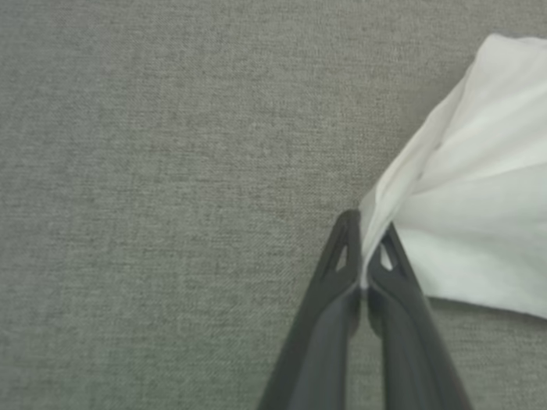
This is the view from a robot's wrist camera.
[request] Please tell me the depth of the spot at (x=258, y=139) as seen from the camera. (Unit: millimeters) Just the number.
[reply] 141
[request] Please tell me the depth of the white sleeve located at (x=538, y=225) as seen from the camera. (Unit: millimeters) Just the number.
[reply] 101
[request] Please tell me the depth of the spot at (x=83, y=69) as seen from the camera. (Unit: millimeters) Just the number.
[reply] 160
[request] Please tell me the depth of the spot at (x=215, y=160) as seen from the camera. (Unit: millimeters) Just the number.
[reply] 139
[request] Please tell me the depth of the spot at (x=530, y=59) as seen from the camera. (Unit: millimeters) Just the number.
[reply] 128
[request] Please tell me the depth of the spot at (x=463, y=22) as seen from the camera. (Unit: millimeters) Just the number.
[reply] 158
